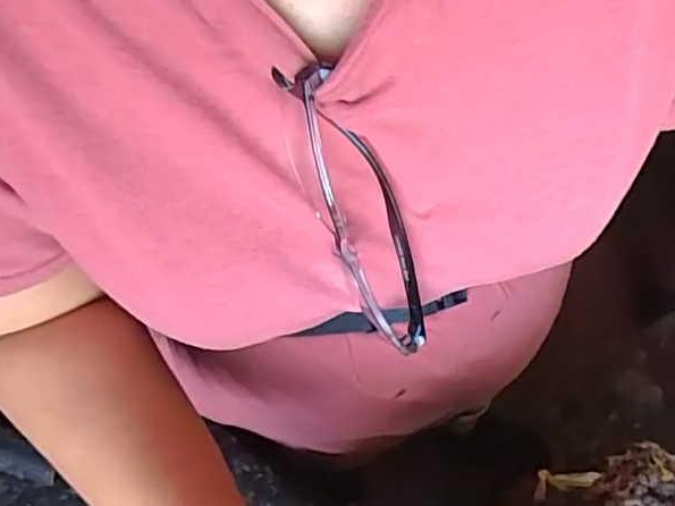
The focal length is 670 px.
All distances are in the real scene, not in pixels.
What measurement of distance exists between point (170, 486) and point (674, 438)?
1.295 metres

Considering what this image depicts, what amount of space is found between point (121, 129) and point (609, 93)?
17.1cm

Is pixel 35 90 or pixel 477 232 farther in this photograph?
pixel 477 232

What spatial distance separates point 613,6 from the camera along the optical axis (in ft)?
0.699

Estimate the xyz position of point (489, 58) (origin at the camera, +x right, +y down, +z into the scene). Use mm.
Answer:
(51, -65, 222)

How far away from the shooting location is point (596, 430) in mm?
1286

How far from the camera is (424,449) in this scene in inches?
46.31

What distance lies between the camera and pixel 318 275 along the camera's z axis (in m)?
0.284

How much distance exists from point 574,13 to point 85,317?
0.263 metres

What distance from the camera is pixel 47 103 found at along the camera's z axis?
0.217 metres

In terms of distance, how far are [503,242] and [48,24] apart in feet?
0.591

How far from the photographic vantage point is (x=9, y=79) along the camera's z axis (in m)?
0.211

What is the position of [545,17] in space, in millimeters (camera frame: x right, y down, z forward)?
(67, -76, 214)

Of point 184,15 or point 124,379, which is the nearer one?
point 184,15

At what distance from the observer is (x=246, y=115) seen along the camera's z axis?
0.786 feet

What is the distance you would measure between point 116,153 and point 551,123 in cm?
15.5

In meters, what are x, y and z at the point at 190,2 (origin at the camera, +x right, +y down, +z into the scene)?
(-0.045, -0.076, 0.209)

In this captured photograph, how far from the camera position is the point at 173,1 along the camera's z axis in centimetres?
20.8

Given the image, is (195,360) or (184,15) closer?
(184,15)

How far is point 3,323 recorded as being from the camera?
33.1 centimetres

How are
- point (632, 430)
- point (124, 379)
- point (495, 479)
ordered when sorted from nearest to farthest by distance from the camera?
1. point (124, 379)
2. point (495, 479)
3. point (632, 430)

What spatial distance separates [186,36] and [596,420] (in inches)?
50.45

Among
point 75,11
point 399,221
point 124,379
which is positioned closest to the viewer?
point 75,11
